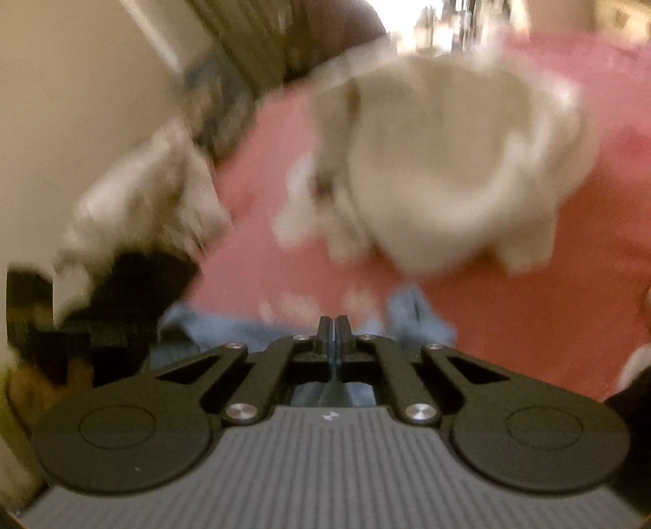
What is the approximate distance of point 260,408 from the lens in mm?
61

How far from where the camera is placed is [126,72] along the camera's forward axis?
44.04 inches

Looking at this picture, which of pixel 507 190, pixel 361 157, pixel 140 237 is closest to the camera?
pixel 507 190

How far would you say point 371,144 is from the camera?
299 millimetres

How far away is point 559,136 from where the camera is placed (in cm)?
20.6

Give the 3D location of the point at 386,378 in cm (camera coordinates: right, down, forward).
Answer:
(1.4, 2.8, 7.4)

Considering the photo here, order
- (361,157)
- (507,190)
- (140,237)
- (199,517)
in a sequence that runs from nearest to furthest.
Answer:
(199,517), (507,190), (361,157), (140,237)

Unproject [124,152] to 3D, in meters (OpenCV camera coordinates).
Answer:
(-1.070, -0.613, 1.211)

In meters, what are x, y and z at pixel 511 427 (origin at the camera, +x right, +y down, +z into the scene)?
(0.038, 0.033, 0.049)

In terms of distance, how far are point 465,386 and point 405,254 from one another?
7.97 inches

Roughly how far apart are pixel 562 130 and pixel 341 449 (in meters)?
0.320

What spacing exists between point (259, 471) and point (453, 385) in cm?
4.9

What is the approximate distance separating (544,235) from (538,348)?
9.7 cm

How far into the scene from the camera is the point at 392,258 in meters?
0.274

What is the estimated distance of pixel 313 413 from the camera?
0.060 meters

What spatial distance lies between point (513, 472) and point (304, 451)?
39 mm

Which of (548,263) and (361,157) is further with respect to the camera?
(361,157)

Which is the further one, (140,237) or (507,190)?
(140,237)

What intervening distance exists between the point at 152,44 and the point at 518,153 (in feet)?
6.674

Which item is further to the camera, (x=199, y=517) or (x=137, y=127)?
(x=137, y=127)

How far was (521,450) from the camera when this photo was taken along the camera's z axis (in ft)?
0.139

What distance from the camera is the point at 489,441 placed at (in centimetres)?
4.7

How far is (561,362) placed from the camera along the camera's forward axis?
0.548 ft
